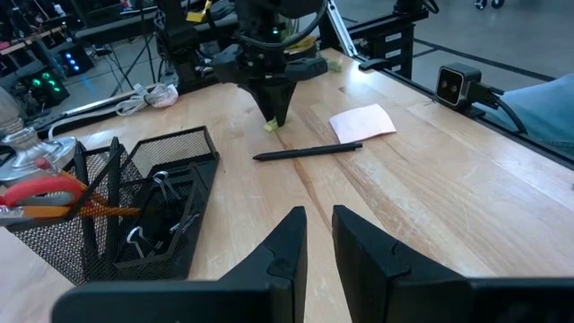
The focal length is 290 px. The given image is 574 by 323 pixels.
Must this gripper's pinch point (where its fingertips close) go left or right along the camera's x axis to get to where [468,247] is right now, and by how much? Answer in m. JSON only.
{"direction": "right", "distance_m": 0.135}

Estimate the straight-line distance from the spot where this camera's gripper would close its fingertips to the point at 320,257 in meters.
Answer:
0.160

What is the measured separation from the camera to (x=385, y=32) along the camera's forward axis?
763mm

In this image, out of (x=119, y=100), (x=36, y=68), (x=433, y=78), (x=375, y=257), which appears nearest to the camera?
(x=375, y=257)

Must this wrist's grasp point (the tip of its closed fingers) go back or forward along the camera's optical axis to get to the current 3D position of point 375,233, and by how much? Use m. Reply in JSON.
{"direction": "back", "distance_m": 0.029}

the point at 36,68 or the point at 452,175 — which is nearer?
the point at 452,175

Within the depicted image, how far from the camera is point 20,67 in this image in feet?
13.582

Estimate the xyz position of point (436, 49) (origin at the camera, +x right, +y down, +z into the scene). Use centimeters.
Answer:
(152.8, -118.8, 299.2)

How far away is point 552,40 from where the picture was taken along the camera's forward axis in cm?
257.6

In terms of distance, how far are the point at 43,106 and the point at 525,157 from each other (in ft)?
17.763

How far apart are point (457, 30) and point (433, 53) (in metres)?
0.711

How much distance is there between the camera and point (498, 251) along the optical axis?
8.83 inches

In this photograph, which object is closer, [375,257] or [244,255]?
[375,257]

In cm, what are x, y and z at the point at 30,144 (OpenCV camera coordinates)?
(-42.7, -3.3, 47.5)

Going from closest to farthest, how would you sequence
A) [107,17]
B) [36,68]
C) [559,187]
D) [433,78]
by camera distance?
1. [559,187]
2. [107,17]
3. [433,78]
4. [36,68]

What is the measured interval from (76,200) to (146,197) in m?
0.096

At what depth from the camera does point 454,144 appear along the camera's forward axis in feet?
1.105

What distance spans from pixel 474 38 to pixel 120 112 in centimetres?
353.8

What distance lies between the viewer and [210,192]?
0.366 m

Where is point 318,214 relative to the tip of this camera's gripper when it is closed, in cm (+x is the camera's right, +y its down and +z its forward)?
(2.0, 3.3, 18.7)

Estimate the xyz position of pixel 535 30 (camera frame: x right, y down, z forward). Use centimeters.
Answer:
(243.2, -132.2, 283.4)

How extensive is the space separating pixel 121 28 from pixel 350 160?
1.203m

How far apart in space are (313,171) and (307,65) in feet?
0.445

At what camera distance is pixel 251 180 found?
36.7cm

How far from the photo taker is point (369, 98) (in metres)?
0.476

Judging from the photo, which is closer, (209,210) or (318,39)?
(209,210)

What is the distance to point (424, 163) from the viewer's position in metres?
0.322
